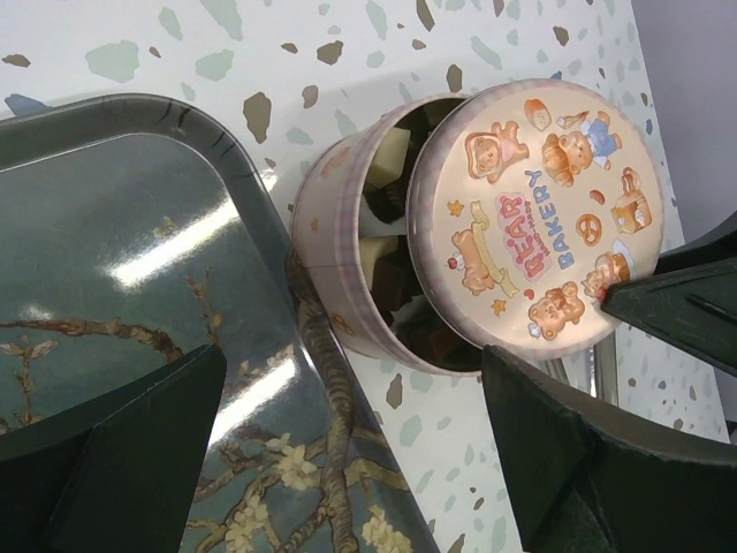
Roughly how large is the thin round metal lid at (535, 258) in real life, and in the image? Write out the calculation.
True size: about 12.7 cm
Endpoints: (535, 80), (535, 358)
Size in the image = 358 - 80 = 278 px
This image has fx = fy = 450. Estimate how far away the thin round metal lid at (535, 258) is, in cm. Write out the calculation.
Distance = focal length * true size / size in the image = 450 * 12.7 / 278 = 20.6 cm
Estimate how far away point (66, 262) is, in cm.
17.5
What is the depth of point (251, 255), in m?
0.215
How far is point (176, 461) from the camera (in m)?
0.111
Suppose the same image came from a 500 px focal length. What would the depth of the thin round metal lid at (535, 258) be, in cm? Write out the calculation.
Distance = focal length * true size / size in the image = 500 * 12.7 / 278 = 22.8 cm
